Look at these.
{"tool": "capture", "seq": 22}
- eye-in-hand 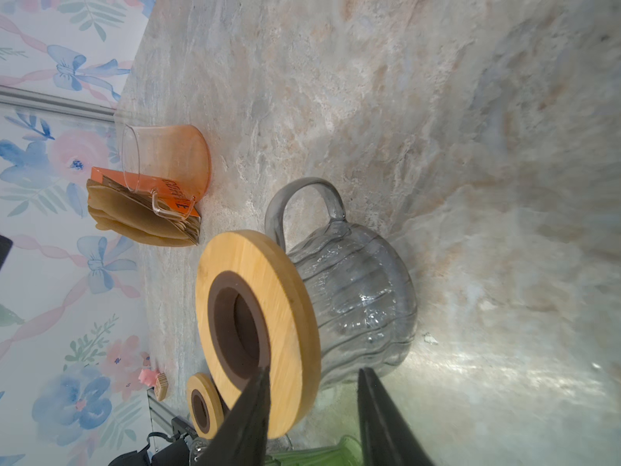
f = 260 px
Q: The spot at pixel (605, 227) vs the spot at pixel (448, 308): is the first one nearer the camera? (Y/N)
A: Y
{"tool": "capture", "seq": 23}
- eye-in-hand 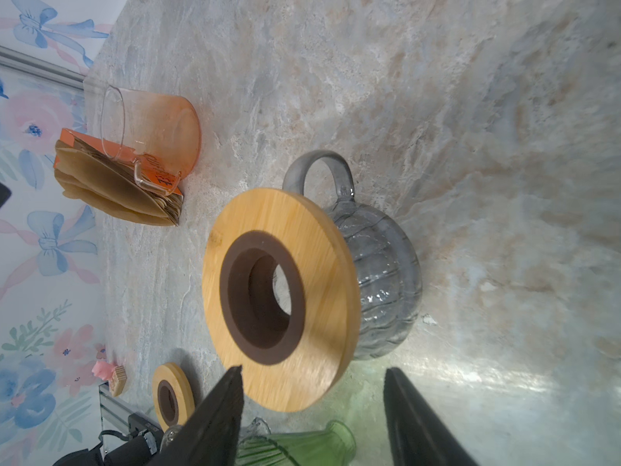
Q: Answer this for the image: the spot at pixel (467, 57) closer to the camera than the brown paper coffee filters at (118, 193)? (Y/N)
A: Y
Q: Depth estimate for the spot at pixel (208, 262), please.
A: about 0.153 metres
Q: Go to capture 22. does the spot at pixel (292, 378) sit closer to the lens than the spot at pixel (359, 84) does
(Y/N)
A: Y
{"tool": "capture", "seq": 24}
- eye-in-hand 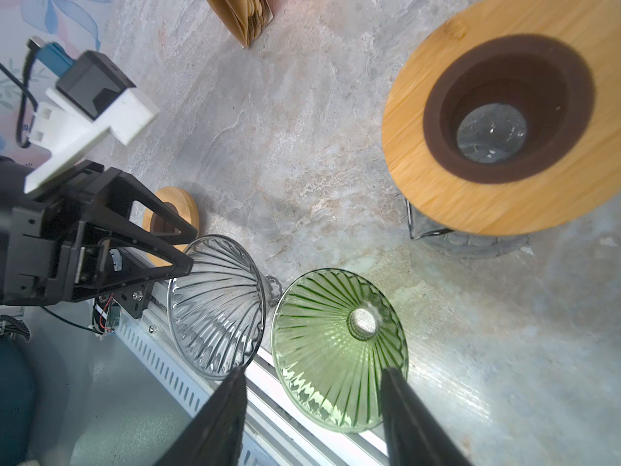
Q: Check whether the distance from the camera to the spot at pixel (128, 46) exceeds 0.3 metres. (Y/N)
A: Y
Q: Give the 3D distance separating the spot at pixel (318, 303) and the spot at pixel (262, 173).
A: about 0.167 metres
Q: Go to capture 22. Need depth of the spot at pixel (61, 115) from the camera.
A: about 0.700 metres
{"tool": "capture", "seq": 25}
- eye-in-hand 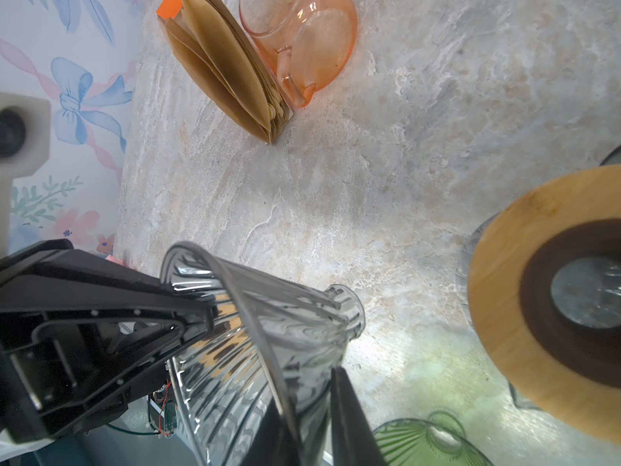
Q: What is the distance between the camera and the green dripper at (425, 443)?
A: about 0.222 metres
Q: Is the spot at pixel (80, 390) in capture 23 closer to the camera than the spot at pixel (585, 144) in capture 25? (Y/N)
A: N
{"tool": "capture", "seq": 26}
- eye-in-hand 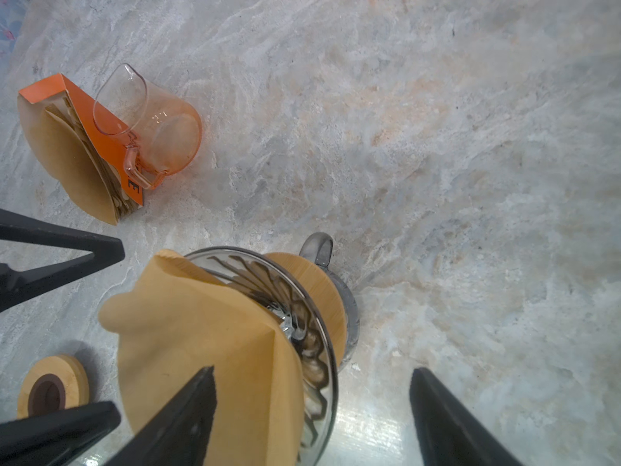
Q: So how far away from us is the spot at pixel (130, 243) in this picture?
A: about 0.370 metres
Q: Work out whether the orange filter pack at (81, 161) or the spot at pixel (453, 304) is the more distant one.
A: the orange filter pack at (81, 161)
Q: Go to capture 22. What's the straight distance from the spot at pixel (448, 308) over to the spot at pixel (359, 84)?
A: about 0.163 metres
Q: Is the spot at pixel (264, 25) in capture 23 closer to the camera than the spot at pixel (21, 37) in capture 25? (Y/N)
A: Y
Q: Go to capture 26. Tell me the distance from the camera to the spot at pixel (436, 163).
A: about 0.283 metres
